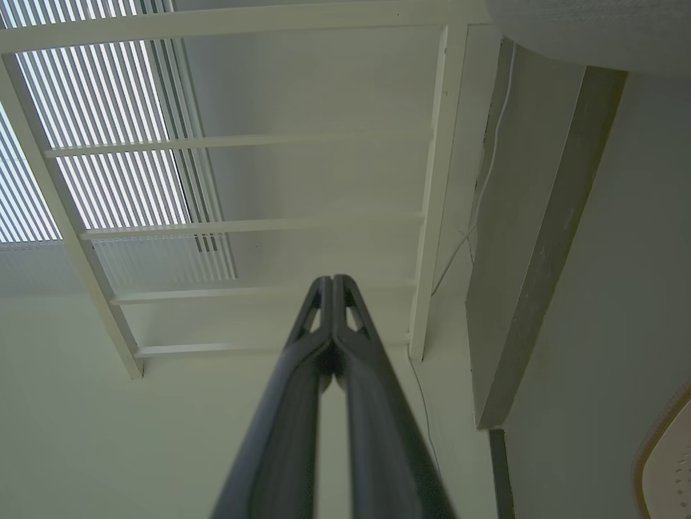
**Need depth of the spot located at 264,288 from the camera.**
35 in

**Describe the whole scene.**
This is a dim indoor view with a dark two-fingered gripper pointing in from the bottom, its tips together. Behind it is a pale, ladder-like frame with several crossbars, and bright light comes through slatted blinds at the upper left. Pale walls, a thin hanging cable and a long boxy ledge fill much of the rest, with part of a rounded pale object at the top right.

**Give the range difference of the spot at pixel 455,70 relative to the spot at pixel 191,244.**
-13 in

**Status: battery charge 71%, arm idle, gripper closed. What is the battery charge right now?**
71%

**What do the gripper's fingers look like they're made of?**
Dark plastic or rubber

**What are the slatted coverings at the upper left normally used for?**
Blocking or letting in light

